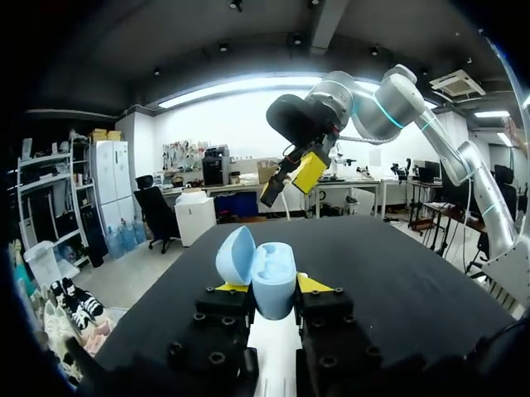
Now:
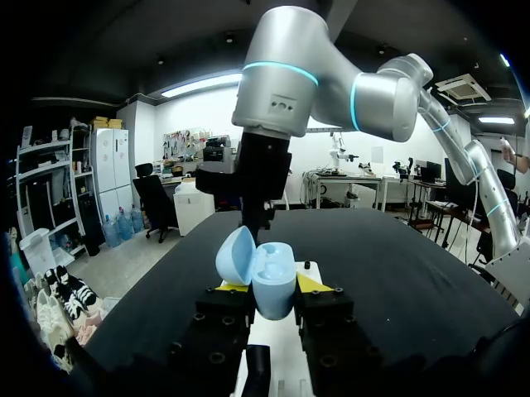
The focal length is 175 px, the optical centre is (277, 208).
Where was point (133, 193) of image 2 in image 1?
[135, 204]
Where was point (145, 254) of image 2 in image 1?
[148, 264]
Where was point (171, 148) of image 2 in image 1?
[171, 159]
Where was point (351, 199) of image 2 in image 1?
[351, 203]
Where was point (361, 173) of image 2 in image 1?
[359, 177]
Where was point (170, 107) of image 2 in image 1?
[168, 118]
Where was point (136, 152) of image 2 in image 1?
[136, 164]
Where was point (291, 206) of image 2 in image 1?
[291, 213]
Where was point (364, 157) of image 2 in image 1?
[362, 161]
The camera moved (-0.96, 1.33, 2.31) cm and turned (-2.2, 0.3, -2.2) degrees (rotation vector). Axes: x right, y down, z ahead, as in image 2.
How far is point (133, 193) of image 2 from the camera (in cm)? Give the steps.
In image 1: (135, 204)
Lens distortion: too large to triangulate
Estimated depth ≈ 250.6 cm
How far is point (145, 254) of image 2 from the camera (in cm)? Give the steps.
In image 1: (148, 264)
Lens distortion: too large to triangulate
Estimated depth ≈ 167.1 cm
